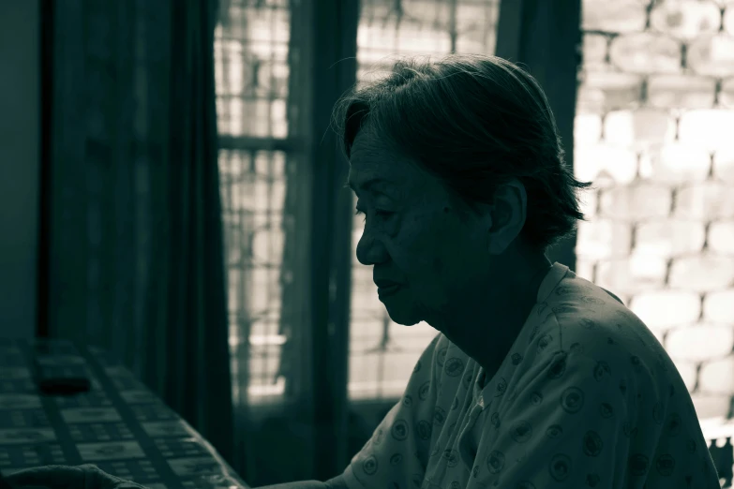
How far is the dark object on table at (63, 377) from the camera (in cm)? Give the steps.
Opposite edges: (36, 379), (89, 379)
Physical span ≈ 5.7 cm
Span in pixels = 89 - 36 = 53 px
Focal length ≈ 1840 px
Depth = focal length × physical span / span in pixels = 1840 × 5.7 / 53 = 197.9 cm
